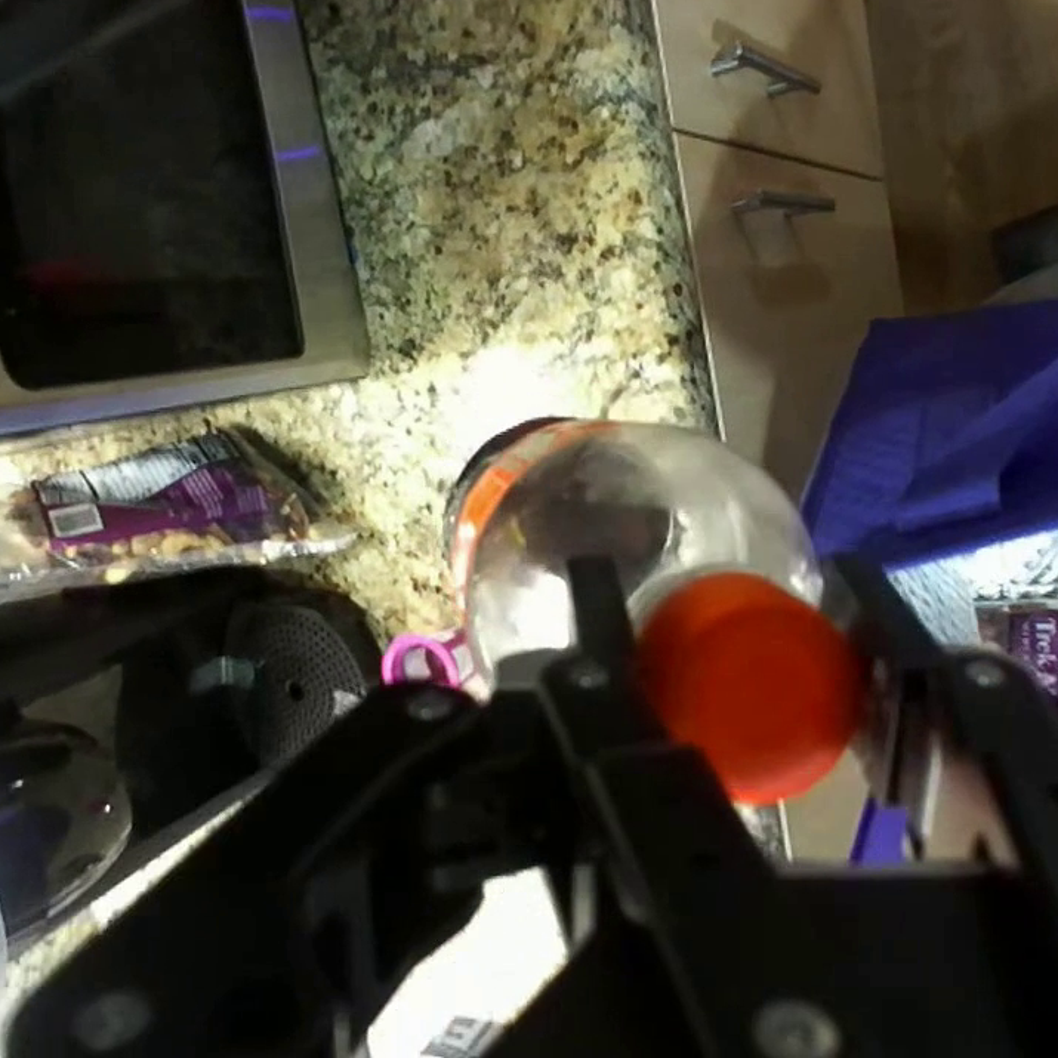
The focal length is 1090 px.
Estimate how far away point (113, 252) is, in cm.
50.0
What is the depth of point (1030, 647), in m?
0.653
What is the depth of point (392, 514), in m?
0.672
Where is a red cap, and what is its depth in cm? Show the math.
Location: (753, 682)
Endpoints: (672, 595), (833, 764)
Size in the image = √((833 − 672)² + (764 − 595)²) = 233 px
Real size ≈ 3.2 cm
Depth = focal length × real size ÷ size in the image = 1090 × 3.2 ÷ 233 = 15.0 cm
